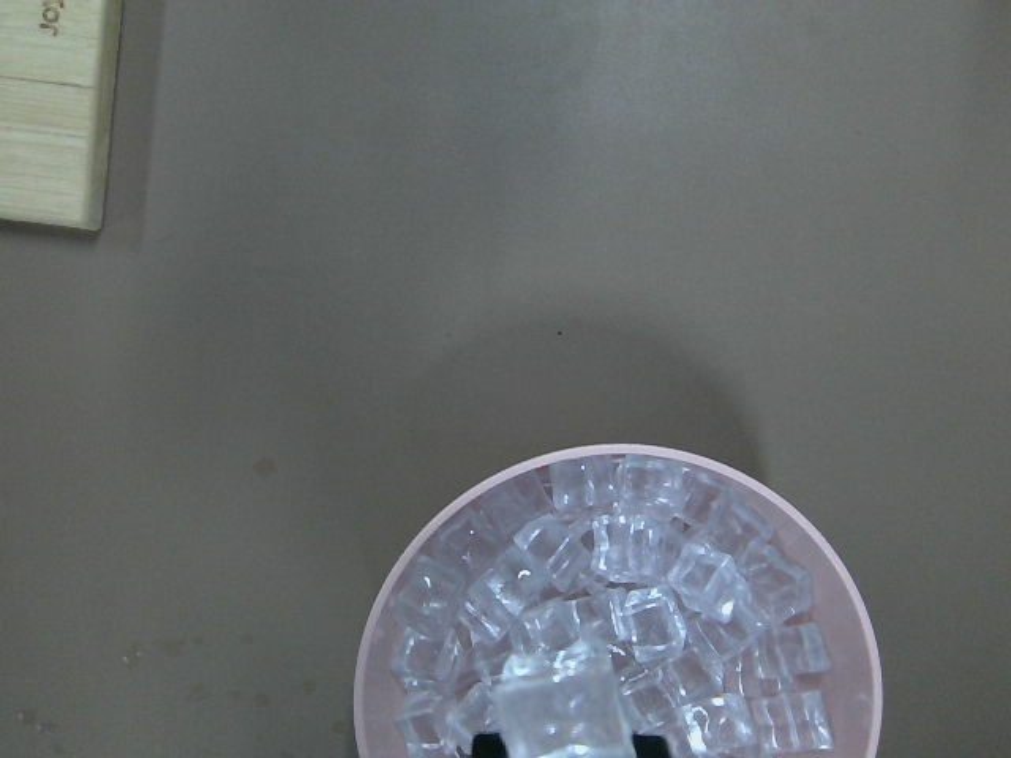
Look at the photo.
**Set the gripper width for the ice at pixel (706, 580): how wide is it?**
About 2.8 centimeters

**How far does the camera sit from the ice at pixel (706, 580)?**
About 29.4 centimeters

